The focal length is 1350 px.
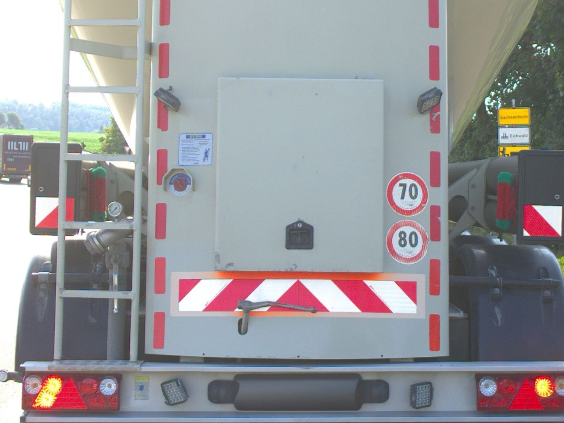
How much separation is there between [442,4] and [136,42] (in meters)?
1.51

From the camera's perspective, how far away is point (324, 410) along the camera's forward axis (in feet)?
19.4

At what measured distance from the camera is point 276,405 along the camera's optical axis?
19.3 ft

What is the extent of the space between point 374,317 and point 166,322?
0.91 metres

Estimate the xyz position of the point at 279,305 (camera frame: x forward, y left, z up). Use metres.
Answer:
(5.87, 0.01, -0.41)

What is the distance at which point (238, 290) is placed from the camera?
5.90 m

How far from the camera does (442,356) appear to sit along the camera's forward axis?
5.90 meters

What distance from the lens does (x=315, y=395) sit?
588 centimetres

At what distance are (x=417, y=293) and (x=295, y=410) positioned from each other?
2.42 ft

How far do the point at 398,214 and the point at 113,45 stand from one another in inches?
70.3

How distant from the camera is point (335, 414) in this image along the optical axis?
589 cm

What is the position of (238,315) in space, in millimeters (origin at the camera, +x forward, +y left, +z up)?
(5900, 188, -450)

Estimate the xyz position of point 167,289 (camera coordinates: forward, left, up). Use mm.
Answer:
(5946, 505, -341)

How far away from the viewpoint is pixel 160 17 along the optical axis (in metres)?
5.85

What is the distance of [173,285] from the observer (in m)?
5.98

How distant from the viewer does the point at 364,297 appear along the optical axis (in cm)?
585

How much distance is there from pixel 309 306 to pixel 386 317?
1.13 feet

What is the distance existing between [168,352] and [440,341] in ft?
3.90
